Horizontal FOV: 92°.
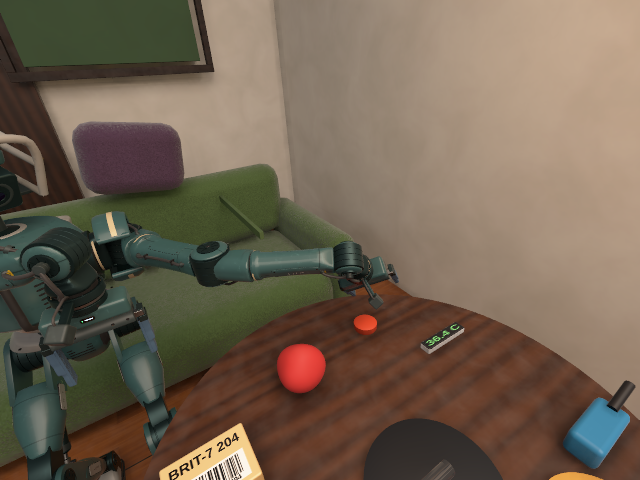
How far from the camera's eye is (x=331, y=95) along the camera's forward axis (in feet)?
7.234

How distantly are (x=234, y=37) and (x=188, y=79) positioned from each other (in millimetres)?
492

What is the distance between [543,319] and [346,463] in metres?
1.276

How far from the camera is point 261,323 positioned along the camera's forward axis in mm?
1656

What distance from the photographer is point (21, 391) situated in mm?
890

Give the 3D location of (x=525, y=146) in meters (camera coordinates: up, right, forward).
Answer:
(0.372, 0.818, 1.241)

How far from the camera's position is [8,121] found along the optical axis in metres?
1.889

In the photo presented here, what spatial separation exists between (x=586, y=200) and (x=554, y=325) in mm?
566

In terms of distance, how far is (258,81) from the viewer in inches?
103.92

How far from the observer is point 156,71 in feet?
7.018

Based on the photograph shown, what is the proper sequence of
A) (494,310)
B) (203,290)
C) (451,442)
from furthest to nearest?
(203,290) → (494,310) → (451,442)

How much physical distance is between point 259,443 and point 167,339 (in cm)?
106.9

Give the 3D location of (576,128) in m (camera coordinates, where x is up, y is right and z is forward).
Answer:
(0.389, 0.894, 1.086)

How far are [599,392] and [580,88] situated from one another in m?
0.968

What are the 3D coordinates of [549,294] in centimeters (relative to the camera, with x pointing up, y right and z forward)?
(-23.3, 98.1, 133.2)

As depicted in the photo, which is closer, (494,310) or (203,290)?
(494,310)

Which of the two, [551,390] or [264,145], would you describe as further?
[264,145]

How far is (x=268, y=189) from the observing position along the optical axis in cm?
214.7

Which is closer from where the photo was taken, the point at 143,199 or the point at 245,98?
the point at 143,199

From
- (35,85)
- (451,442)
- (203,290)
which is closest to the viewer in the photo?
(451,442)

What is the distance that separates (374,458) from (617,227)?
1.154 meters

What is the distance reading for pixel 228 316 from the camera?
1.582 metres

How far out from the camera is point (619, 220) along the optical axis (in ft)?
3.481
